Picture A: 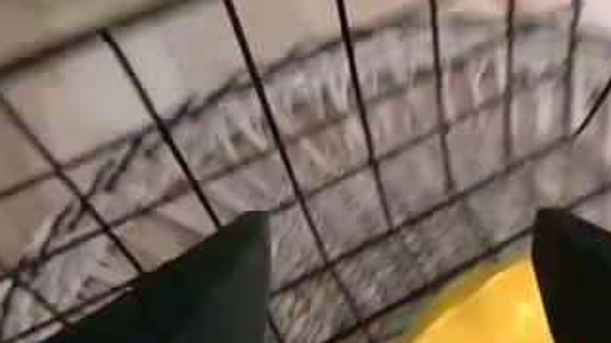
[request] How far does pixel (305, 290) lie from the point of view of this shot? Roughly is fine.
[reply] Roughly 24 centimeters from the viewpoint.
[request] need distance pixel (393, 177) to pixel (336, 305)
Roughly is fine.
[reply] Around 6 centimeters.
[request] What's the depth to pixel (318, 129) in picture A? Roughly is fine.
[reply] 27 centimeters, roughly.
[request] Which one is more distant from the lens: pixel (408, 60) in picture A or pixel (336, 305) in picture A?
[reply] It's pixel (408, 60) in picture A.
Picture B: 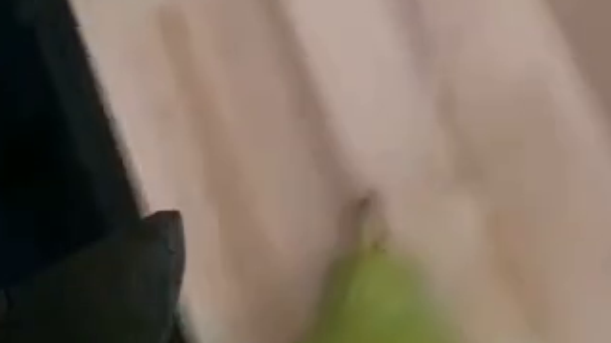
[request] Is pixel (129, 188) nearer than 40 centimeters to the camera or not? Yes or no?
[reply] yes
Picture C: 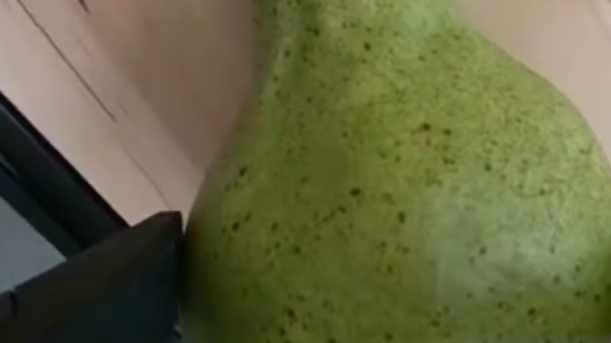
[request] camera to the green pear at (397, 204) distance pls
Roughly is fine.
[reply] Its depth is about 8 centimeters.
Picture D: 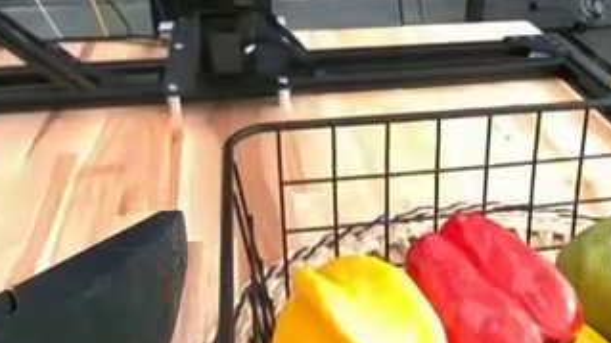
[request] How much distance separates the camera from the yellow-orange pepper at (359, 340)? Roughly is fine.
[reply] Depth: 25 centimeters.
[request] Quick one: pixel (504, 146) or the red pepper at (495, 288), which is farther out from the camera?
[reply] Pixel (504, 146) is the farther one.
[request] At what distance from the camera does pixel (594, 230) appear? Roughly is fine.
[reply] Approximately 32 centimeters.
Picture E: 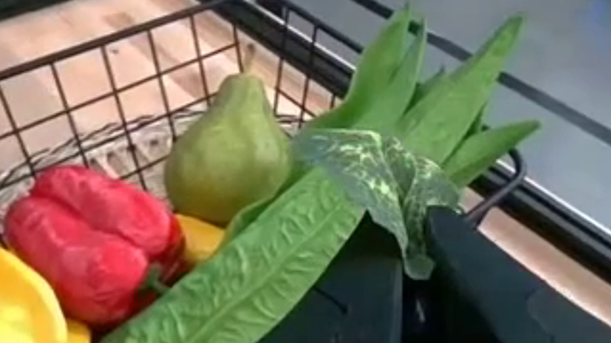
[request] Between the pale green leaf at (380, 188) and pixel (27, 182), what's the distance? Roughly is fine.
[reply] 40 centimeters
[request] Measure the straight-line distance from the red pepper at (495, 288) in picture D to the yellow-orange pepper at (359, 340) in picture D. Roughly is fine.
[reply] 7 centimeters
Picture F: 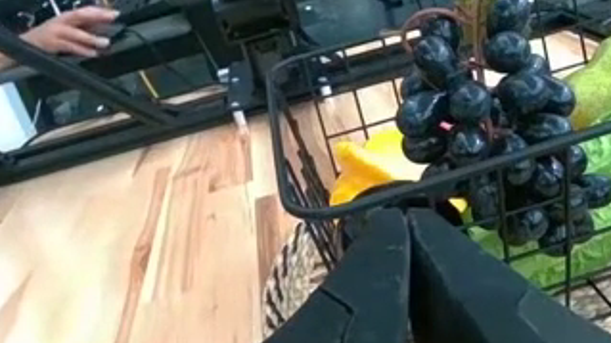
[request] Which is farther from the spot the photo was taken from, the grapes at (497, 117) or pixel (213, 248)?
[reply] Pixel (213, 248) sits farther back.
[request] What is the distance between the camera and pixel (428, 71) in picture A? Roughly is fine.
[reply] About 28 centimeters from the camera.
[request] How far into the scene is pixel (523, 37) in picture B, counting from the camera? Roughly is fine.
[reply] Estimated at 22 centimeters.
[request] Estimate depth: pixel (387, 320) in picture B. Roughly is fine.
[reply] Pixel (387, 320) in picture B sits about 24 centimeters away.
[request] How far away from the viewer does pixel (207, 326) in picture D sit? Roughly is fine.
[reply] It's 38 centimeters away.
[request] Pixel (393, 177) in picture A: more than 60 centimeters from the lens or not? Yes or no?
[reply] no
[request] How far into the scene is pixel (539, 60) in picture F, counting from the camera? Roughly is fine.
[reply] Approximately 26 centimeters.
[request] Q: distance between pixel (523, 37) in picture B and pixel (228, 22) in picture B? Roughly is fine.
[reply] That's roughly 12 centimeters.
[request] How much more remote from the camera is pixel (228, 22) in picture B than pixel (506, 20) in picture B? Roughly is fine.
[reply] Looks like 5 centimeters.
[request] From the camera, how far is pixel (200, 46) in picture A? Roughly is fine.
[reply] 31 centimeters, roughly.
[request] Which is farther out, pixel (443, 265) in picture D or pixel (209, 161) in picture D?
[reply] Pixel (209, 161) in picture D is further.
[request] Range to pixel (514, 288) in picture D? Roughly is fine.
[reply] 27 centimeters or so.
